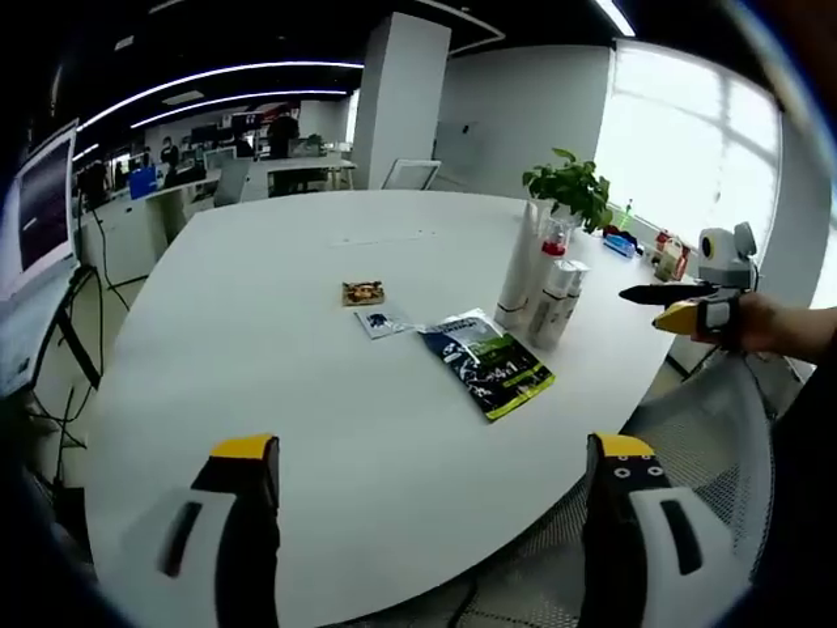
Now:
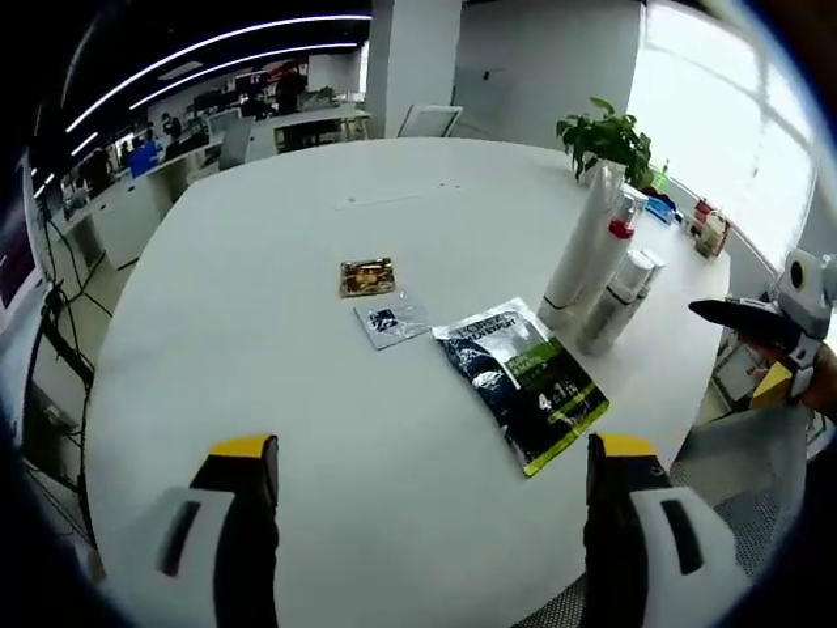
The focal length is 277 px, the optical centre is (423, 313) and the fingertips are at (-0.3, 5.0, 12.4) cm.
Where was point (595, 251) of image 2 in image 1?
[532, 266]
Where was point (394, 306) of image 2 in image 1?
[385, 312]
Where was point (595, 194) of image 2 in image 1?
[525, 223]
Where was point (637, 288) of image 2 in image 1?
[566, 288]
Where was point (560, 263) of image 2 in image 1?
[506, 278]
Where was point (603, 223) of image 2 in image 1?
[535, 245]
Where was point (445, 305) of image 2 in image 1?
[423, 313]
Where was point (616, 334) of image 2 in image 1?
[559, 331]
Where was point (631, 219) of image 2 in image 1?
[562, 241]
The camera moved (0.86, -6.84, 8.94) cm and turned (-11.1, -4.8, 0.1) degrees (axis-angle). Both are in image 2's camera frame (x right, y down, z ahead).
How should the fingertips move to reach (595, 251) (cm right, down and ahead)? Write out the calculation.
Same point in image 1: (532, 266)
Lens distortion: too large to triangulate
Estimated depth ≈ 21.4 cm
Right of the camera ≈ 15.8 cm
Down from the camera ≈ -5.7 cm
Offset = (right, down, depth) - fingertips = (15.8, -5.7, 21.4) - (-0.3, 5.0, 12.4) = (16.1, -10.7, 9.0) cm
If I closed now, would that point be between the fingertips? no
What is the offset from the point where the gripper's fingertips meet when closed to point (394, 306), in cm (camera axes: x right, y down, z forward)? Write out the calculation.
Same point in image 1: (385, 312)
Lens distortion: small
Without the rotation = (385, 312) rotated by (11.1, 4.8, -0.1) degrees = (408, 258)
Parallax in y = 258 - 306 = -48 px
Pixels from centre = 258 - 313 = -55 px
Depth = (focal length * move down - pixels from centre * move ahead) / parallax = (277 * (-6.84) - (-55) * 8.94) / (-48) = (-1894.68 - (-491.7)) / (-48) = -1402.98 / (-48) = 29.2 cm
Right of the camera = (x - centre x) * depth / focal length = (394 - 423) * 29.2 / 277 = -3.1 cm
Down from the camera = (y - centre y) * depth / focal length = (306 - 313) * 29.2 / 277 = -0.7 cm
Offset = (right, down, depth) - fingertips = (-3.1, -0.7, 29.2) - (-0.3, 5.0, 12.4) = (-2.8, -5.7, 16.8) cm
If I closed now, would that point be between the fingertips? no
